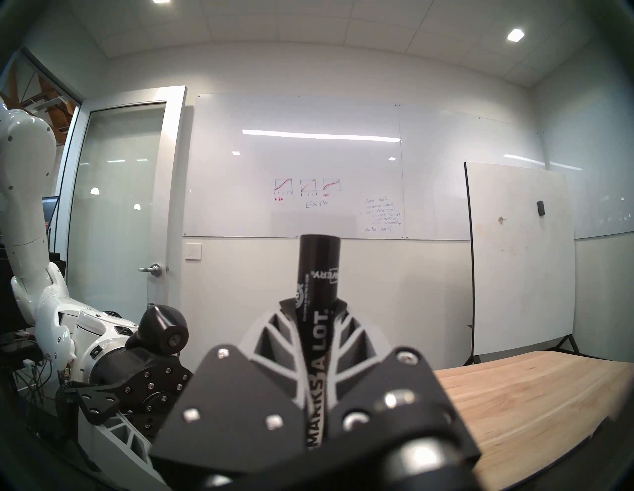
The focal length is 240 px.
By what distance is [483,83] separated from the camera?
215.4 centimetres

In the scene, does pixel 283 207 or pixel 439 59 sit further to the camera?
pixel 439 59

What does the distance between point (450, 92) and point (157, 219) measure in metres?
2.830

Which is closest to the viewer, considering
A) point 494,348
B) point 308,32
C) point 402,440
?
point 402,440

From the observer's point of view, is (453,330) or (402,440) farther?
(453,330)

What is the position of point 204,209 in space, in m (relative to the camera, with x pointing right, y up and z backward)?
(-0.855, 0.236, -1.838)

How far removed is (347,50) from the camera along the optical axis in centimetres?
207.1

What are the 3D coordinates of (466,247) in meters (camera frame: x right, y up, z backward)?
(1.314, -0.071, -1.961)

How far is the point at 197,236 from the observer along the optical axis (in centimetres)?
181.4

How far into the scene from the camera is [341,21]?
5.881 ft

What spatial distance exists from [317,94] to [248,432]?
7.683 feet

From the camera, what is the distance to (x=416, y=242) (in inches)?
75.99

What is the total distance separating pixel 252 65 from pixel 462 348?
306.6 centimetres

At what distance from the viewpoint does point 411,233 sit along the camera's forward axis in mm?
1935

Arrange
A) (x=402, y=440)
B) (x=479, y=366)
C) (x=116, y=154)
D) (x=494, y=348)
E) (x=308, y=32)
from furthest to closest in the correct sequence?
(x=308, y=32)
(x=116, y=154)
(x=494, y=348)
(x=479, y=366)
(x=402, y=440)

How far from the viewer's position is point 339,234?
1.893m

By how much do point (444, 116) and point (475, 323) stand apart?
181.1cm

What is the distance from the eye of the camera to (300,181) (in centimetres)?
191.3

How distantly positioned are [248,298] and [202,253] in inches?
19.58

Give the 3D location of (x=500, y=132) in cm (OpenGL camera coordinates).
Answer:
(186.5, 107.2, -210.8)

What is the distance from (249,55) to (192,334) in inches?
96.47

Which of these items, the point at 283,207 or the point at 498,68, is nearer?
the point at 283,207

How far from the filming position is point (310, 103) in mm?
1985
